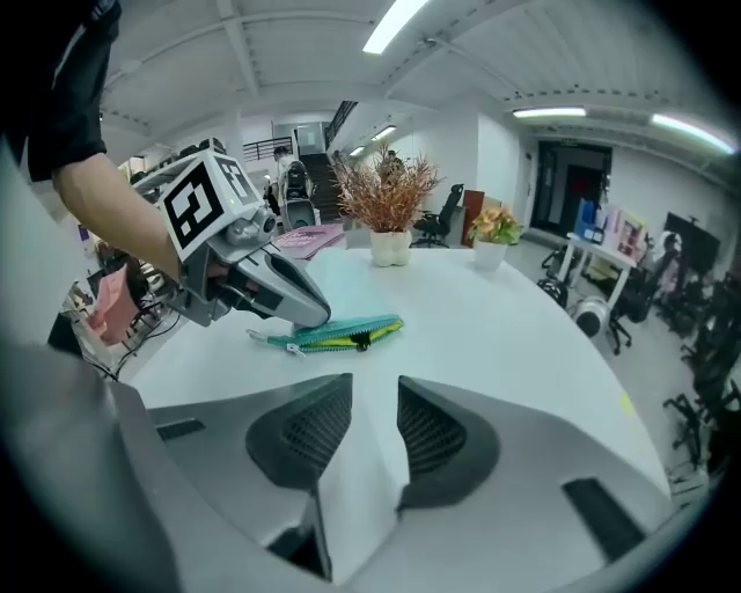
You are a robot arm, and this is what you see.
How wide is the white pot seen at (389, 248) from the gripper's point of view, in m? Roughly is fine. 0.09
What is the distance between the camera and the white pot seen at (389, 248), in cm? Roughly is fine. 38
